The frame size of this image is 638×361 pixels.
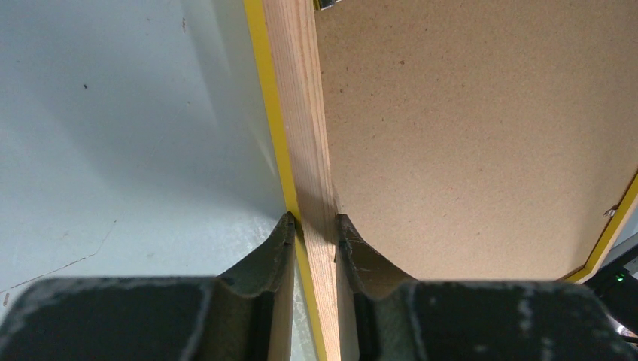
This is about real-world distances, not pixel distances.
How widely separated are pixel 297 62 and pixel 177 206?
72 millimetres

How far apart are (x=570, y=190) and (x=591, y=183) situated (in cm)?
2.8

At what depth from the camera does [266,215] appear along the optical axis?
0.15 m

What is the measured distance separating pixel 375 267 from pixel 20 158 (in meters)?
0.11

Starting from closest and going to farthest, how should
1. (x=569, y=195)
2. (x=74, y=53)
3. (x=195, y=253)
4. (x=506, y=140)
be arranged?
(x=74, y=53), (x=195, y=253), (x=506, y=140), (x=569, y=195)

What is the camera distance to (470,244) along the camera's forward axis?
23.3cm

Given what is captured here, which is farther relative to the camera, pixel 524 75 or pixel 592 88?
pixel 592 88

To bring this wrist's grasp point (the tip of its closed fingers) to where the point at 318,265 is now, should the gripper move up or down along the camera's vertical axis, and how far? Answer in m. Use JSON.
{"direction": "down", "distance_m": 0.023}

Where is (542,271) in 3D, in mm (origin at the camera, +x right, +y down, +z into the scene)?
(220, 90, 319)

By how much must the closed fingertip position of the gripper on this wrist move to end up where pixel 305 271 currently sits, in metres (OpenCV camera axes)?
(-0.006, 0.026, 0.014)

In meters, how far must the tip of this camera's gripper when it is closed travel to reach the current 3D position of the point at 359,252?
0.05

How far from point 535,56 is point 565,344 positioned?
17.7cm

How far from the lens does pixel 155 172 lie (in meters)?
0.12

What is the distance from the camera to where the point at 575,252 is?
1.096ft

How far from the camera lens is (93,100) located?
0.318 feet

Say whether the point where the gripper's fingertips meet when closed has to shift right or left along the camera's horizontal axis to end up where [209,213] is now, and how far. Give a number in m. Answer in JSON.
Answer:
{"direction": "left", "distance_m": 0.045}

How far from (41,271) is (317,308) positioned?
122 mm

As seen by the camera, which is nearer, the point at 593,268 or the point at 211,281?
the point at 211,281

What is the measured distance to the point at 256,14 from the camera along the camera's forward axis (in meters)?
0.10

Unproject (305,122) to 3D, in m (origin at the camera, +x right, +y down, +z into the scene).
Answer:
(-0.006, -0.022, 0.121)

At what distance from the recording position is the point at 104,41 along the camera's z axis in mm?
91

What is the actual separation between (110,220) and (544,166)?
25.5cm

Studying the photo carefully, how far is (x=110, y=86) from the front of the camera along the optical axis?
0.10 m

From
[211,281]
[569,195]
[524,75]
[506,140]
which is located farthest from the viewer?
[569,195]

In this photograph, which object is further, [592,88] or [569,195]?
[569,195]

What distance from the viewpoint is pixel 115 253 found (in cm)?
12.6

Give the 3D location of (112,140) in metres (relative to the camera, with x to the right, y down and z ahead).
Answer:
(-0.068, -0.013, 0.105)
